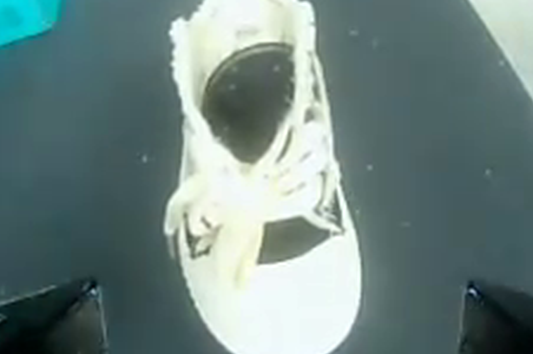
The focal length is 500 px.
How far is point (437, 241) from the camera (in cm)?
28.6
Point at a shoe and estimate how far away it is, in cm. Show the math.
Location: (262, 237)
Opposite edges: (177, 189), (334, 158)
Span in the image = √((334 − 177)² + (189 − 158)²) = 160 px
True span ≈ 8.0 cm
Distance from the camera = focal length × true span ÷ span in the image = 500 × 8.0 ÷ 160 = 25.0 cm
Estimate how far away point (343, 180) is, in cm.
31.6
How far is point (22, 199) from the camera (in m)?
0.33
